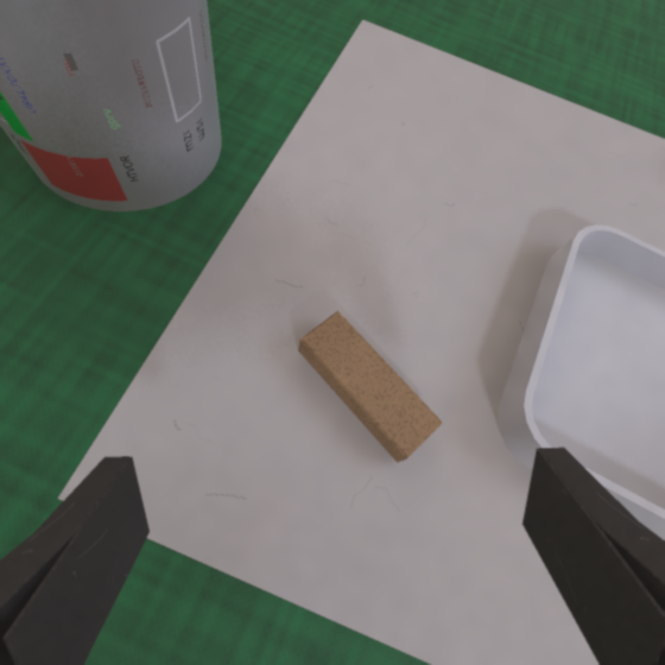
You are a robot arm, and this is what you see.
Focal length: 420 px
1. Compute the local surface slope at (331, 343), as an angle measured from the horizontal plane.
~0 degrees
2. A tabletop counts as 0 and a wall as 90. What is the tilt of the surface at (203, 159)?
~89 degrees
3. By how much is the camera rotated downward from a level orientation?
~66 degrees
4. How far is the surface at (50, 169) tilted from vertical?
~2 degrees
